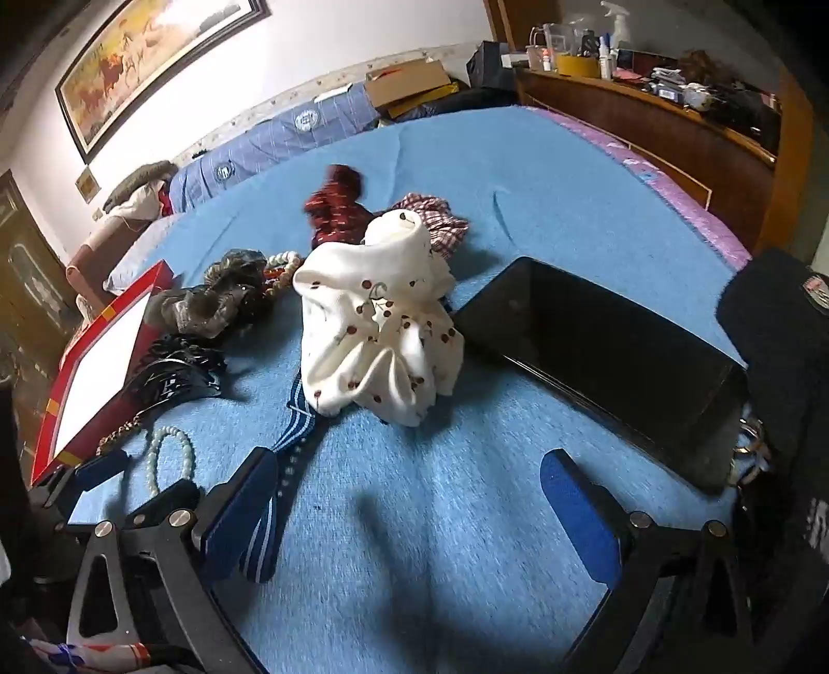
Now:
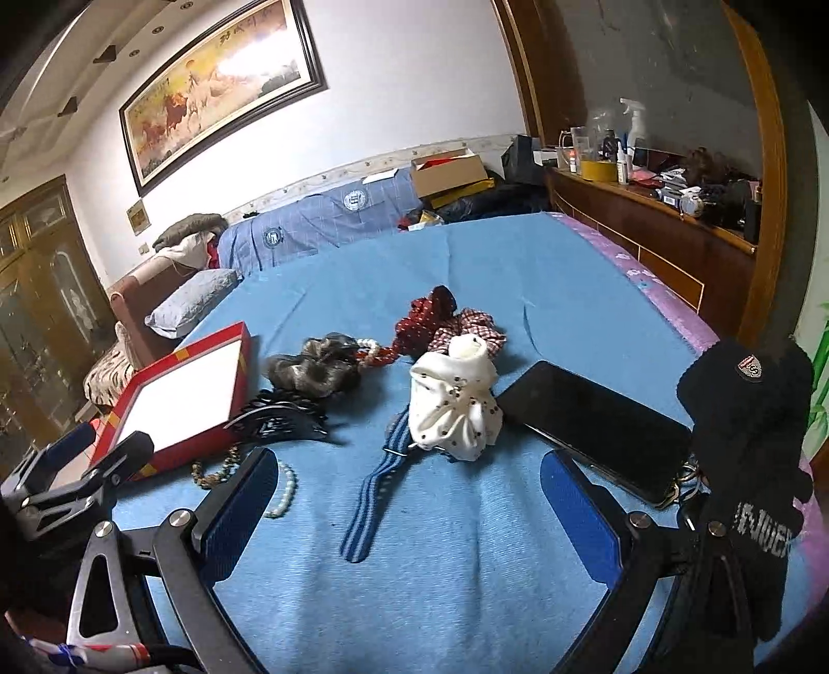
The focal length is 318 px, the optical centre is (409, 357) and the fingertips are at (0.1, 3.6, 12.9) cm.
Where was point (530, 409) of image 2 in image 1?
[509, 330]
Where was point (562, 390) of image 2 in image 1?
[551, 297]
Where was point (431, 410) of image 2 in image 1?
[327, 346]
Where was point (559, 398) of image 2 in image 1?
[548, 310]
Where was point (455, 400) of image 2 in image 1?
[371, 323]
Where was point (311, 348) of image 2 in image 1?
[213, 274]
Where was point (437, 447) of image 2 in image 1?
[358, 402]
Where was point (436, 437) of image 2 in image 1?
[337, 395]
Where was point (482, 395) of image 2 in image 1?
[425, 310]
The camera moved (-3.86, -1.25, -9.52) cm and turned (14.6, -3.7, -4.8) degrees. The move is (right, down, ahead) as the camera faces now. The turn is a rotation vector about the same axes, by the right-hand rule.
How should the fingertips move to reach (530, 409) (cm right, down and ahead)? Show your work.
In image 1: (509, 330)
Lens distortion: too large to triangulate
Estimated depth: about 24.8 cm
Right of the camera: about 10.1 cm
Down from the camera: about 4.4 cm
From the fingertips = (right, down, depth) - fingertips = (10.1, 4.4, 24.8) - (0.1, 3.6, 12.9) = (10.0, 0.8, 11.9) cm
Between the fingers? no
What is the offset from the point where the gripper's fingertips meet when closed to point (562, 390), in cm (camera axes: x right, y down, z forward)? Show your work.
In image 1: (551, 297)
Lens distortion: too large to triangulate
Estimated depth: about 25.4 cm
Right of the camera: about 13.4 cm
Down from the camera: about 2.9 cm
From the fingertips = (right, down, depth) - fingertips = (13.4, 2.9, 25.4) - (0.1, 3.6, 12.9) = (13.3, -0.7, 12.5) cm
Between the fingers? no
